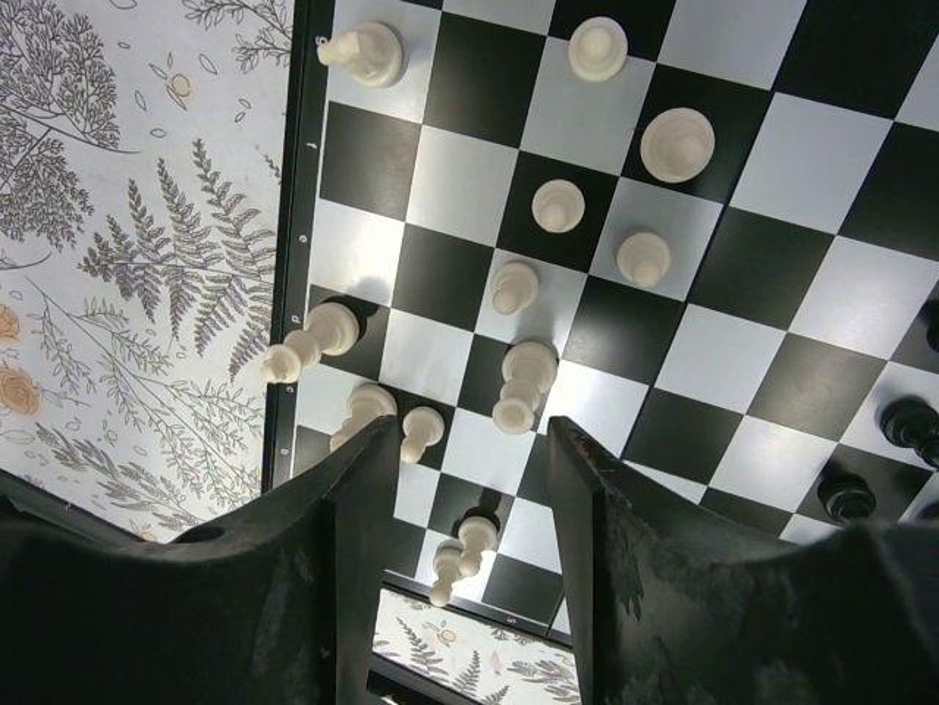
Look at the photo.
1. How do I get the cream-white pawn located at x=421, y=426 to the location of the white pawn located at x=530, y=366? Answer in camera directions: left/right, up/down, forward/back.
Right: 3.9 centimetres; up: 2.3 centimetres; back: 2.5 centimetres.
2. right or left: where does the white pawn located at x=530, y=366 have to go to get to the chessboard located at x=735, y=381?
Right.
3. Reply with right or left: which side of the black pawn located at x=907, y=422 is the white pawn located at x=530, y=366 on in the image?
Left.
